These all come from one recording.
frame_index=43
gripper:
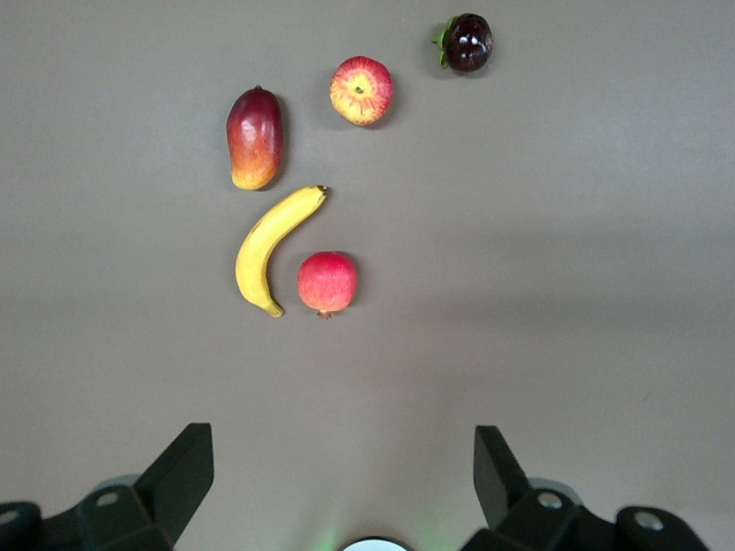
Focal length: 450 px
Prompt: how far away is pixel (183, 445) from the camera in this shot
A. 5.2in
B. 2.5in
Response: A

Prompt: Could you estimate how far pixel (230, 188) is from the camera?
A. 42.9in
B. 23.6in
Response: B

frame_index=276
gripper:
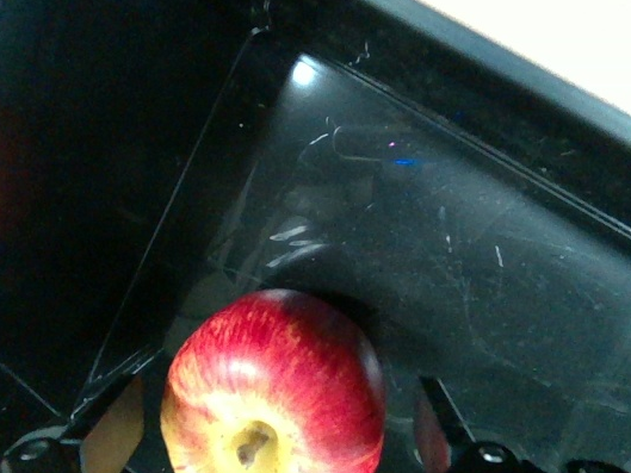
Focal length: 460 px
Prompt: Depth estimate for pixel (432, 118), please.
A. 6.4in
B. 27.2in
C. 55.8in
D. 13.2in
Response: A

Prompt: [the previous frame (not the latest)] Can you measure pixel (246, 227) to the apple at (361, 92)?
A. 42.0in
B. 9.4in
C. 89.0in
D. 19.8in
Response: B

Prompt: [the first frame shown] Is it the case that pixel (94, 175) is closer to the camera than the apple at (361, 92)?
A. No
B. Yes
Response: A

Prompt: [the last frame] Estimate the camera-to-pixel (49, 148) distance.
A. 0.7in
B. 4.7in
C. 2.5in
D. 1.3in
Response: B

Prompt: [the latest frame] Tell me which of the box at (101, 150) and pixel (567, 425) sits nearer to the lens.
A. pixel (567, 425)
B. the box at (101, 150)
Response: B

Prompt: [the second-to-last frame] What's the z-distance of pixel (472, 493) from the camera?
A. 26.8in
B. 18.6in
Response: A

